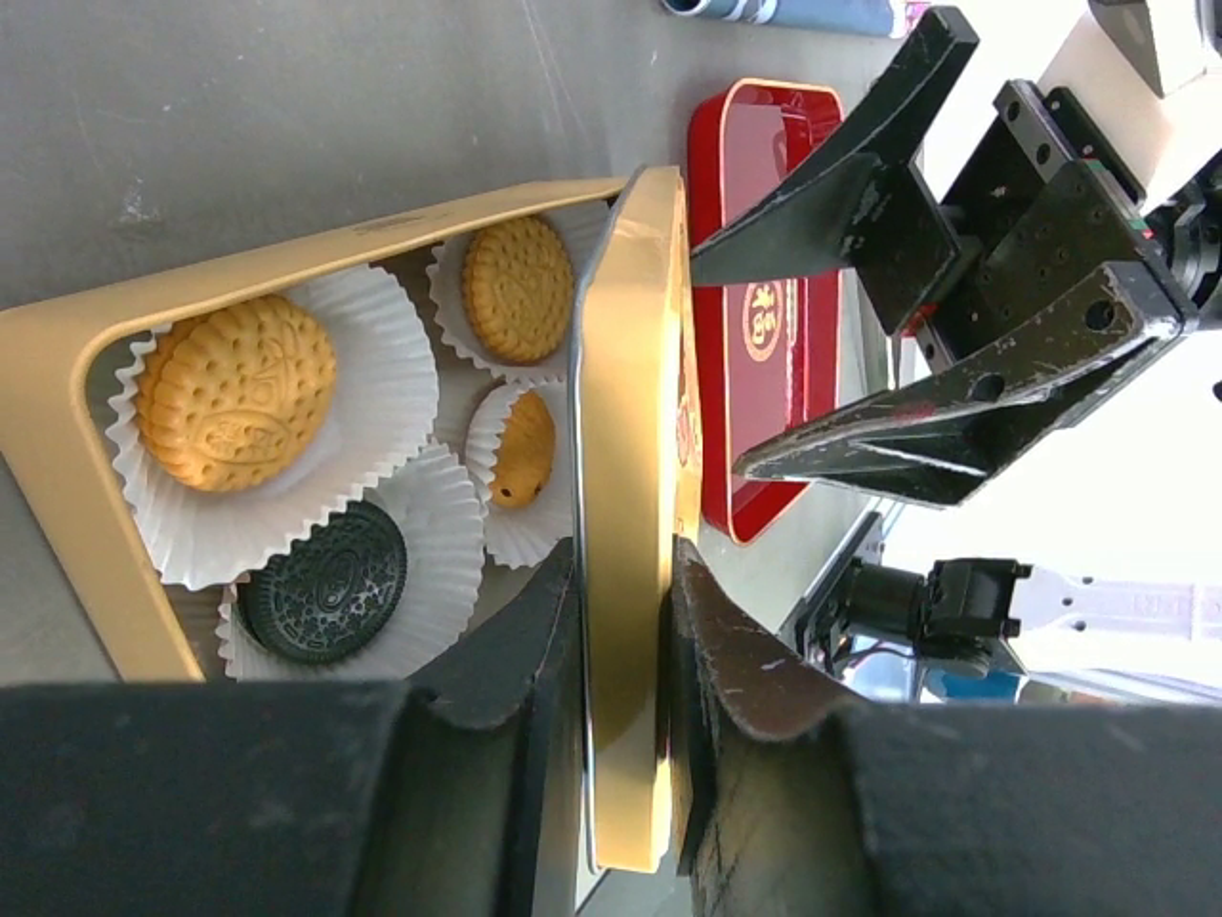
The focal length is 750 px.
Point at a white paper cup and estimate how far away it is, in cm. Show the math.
Position in the image: (520, 535)
Edges: (514, 384), (523, 563)
Apparent size = sqrt((523 - 514)^2 + (563 - 384)^2) = 179 px
Actual size: about 5.9 cm
Depth = focal length * actual size / apparent size = 750 * 5.9 / 179 = 24.7 cm
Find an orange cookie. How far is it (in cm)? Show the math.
Position in the image: (235, 386)
Edges: (138, 427), (335, 367)
Apparent size = sqrt((335 - 138)^2 + (427 - 367)^2) = 206 px
Actual size: about 4.6 cm
Depth = focal length * actual size / apparent size = 750 * 4.6 / 206 = 16.7 cm
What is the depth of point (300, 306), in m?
0.177
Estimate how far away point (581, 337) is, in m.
0.095
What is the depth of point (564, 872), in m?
0.096
